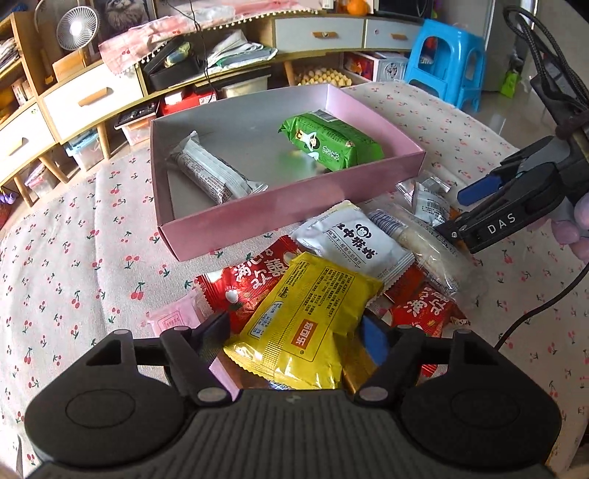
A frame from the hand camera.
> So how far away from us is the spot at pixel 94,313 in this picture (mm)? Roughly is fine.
186 mm
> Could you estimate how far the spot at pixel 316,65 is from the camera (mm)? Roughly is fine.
1245 mm
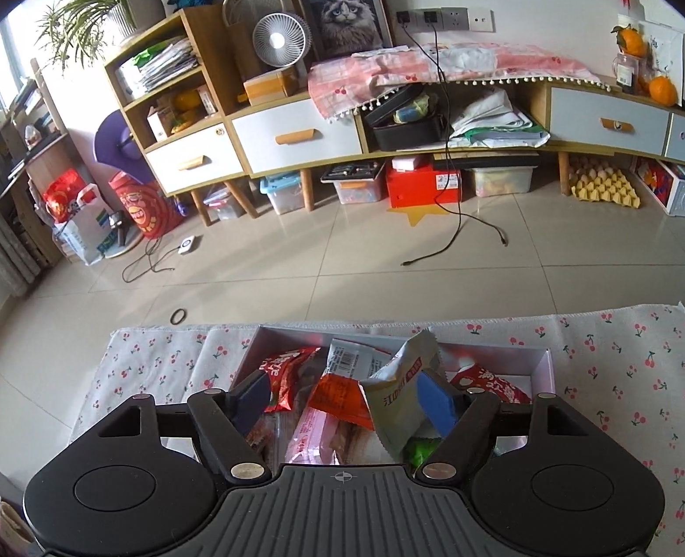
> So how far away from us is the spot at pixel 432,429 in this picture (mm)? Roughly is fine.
204 mm
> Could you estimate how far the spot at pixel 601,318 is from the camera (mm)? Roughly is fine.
255 mm
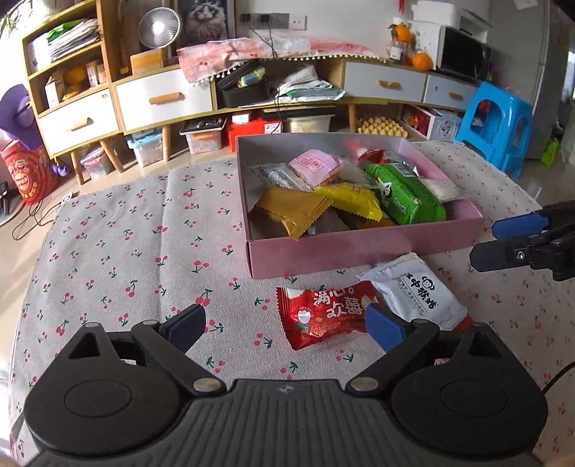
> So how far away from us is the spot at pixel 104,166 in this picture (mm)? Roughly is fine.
956 mm
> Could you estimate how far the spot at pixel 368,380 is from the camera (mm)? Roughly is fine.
61 mm
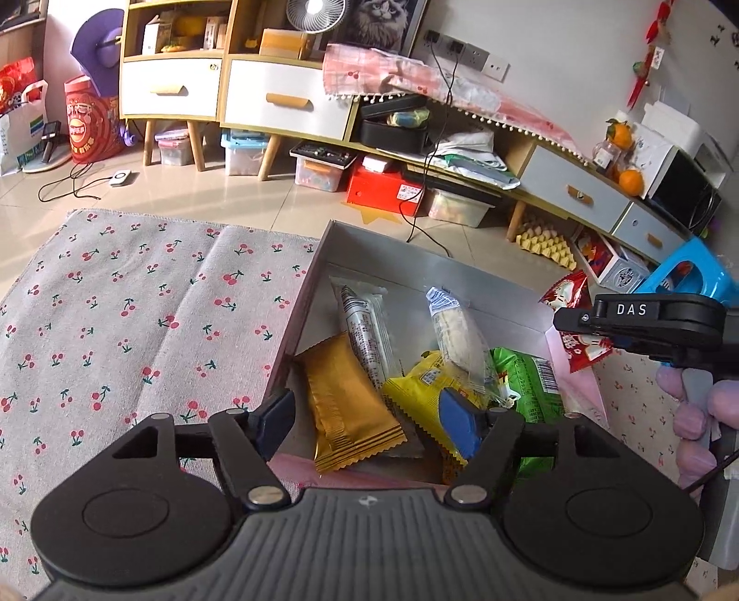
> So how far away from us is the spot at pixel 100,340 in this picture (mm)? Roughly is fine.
194 mm
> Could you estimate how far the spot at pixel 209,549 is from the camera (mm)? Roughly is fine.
42 mm
